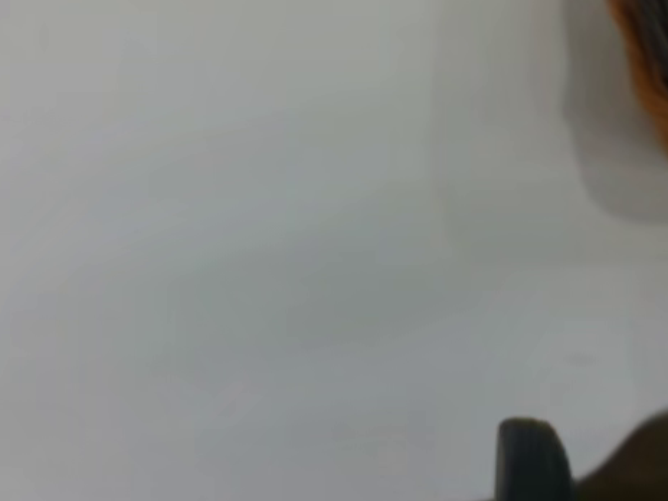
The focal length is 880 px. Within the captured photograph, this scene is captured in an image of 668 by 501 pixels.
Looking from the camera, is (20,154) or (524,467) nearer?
(524,467)

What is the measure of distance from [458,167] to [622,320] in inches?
5.10

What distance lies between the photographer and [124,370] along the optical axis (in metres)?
0.49

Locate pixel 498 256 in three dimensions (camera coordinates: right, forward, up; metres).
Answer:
(0.093, 0.495, -0.004)

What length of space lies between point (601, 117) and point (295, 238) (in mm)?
195

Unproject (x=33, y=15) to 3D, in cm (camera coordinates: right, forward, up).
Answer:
(-19.3, 59.3, 15.2)

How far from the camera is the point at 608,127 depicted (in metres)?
0.52

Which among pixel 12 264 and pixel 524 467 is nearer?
pixel 524 467

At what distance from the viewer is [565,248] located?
49.3 centimetres

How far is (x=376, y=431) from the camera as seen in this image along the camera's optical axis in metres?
0.47

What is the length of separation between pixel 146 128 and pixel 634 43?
0.29m

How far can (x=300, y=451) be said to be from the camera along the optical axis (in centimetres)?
46.6

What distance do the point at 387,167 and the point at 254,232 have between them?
0.288ft

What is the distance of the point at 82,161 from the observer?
54.7 cm

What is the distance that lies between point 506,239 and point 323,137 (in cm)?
12.7

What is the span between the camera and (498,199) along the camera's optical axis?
50.8 cm

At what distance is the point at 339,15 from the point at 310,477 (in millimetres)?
290

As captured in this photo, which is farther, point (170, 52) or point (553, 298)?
point (170, 52)

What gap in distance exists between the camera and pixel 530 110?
1.733ft

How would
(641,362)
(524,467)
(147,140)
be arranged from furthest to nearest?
(147,140), (641,362), (524,467)

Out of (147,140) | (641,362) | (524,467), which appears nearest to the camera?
(524,467)

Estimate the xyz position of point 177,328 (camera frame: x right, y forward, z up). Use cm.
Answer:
(-8.7, 50.0, -4.4)

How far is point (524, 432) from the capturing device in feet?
0.39
